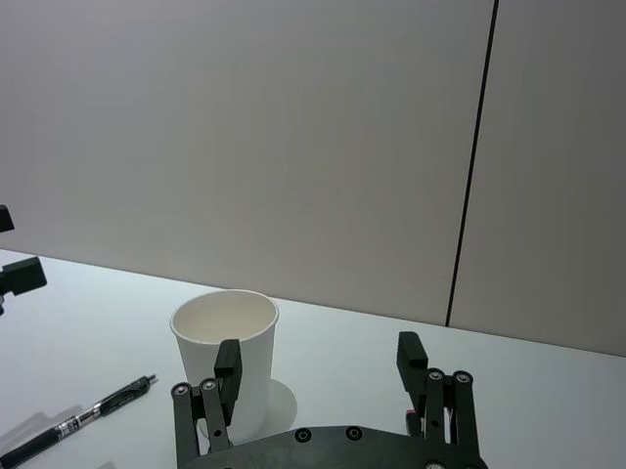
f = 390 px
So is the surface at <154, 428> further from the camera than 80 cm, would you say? No.
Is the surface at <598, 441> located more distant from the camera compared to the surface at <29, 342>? No.
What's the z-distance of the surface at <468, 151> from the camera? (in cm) About 44.1 cm.
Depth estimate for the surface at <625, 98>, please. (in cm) About 37.6 cm.
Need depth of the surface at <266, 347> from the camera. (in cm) About 32.1 cm.
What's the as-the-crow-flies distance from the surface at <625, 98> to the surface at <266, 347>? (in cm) About 41.9 cm.
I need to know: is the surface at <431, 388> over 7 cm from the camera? Yes.
